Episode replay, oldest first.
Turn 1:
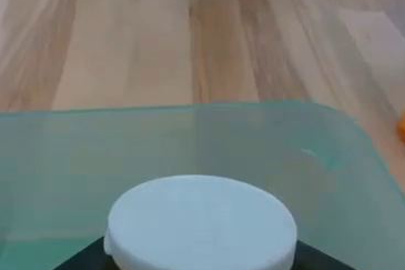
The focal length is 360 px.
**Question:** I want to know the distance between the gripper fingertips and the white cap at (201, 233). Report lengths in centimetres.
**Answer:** 3.1 cm

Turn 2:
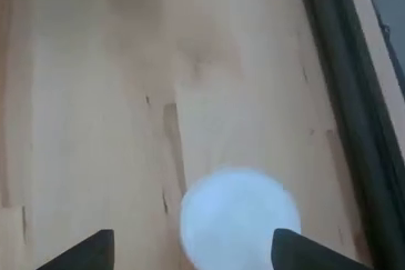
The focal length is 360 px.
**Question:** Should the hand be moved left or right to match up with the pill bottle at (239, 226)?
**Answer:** right

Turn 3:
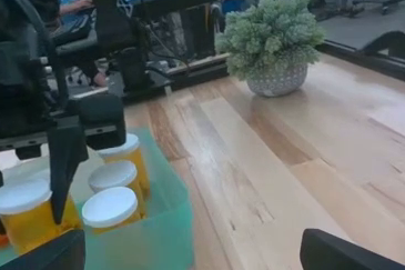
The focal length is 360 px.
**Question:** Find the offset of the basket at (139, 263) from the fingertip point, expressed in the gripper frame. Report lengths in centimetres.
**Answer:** left: 2.7 cm / down: 9.8 cm / forward: 13.7 cm

